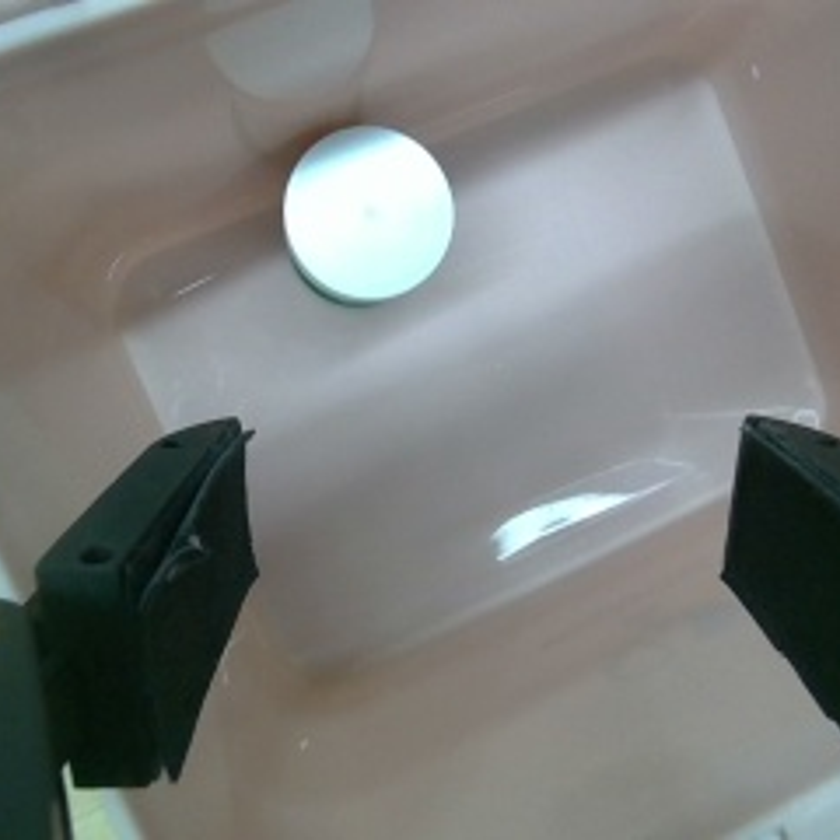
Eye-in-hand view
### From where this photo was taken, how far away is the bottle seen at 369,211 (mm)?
177 mm

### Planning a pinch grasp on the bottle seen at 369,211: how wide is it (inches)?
1.5 in

